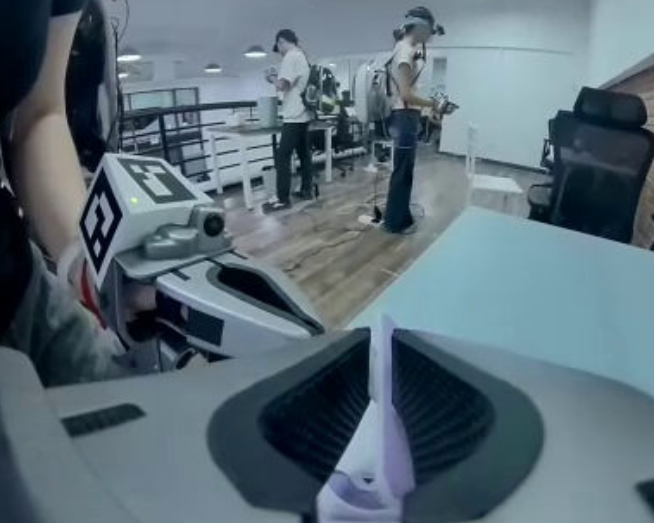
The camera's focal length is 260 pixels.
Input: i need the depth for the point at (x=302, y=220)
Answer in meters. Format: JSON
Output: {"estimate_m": 2.354}
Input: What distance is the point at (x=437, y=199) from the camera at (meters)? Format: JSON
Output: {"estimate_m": 2.598}
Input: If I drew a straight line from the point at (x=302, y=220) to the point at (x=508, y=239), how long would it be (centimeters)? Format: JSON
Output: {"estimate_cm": 206.3}
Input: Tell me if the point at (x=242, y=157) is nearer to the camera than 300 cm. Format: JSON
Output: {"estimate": true}
